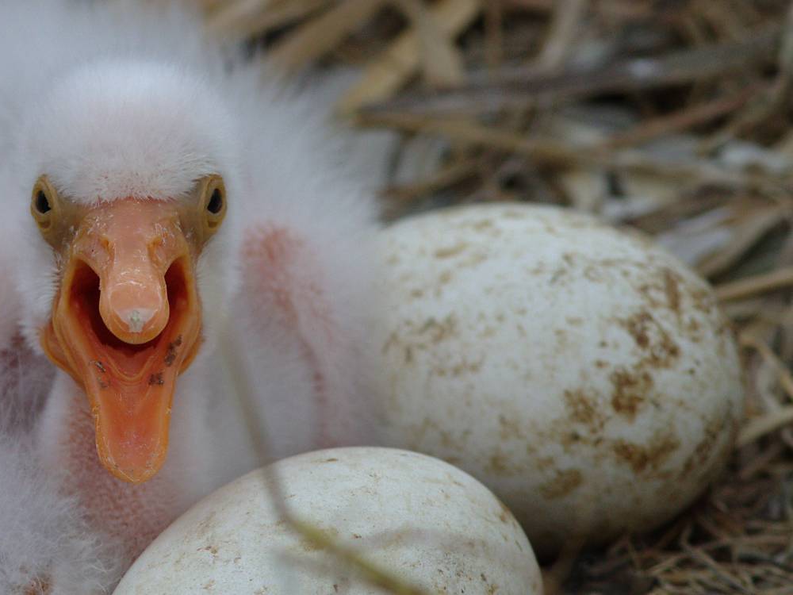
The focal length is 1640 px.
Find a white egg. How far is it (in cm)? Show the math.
Position in the image: (557, 366)
Opposite edges: (383, 254), (720, 468)
Apparent size = √((720 − 383)² + (468 − 254)²) = 399 px
Physical size ≈ 7.8 cm
Distance from the camera = focal length × physical size ÷ apparent size = 1640 × 7.8 ÷ 399 = 32.1 cm
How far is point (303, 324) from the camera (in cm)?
34.2
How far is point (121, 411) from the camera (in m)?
0.282
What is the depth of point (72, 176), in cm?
28.3
